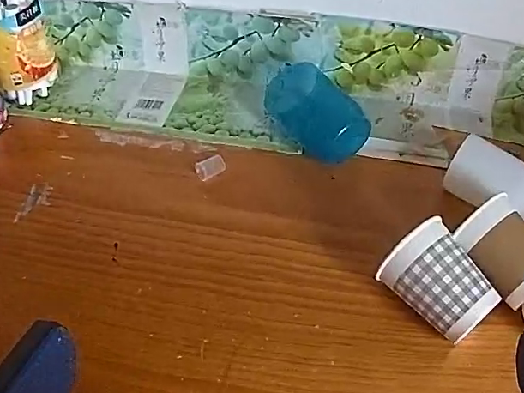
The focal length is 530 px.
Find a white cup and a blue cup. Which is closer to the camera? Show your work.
White cup: pixel (483, 170), depth ≈ 46.0 cm
Blue cup: pixel (306, 105), depth ≈ 51.2 cm
Compare the depths: 46.0 < 51.2
Closer: white cup
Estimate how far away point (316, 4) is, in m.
0.530
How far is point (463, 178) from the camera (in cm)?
46.7
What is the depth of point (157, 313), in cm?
40.1
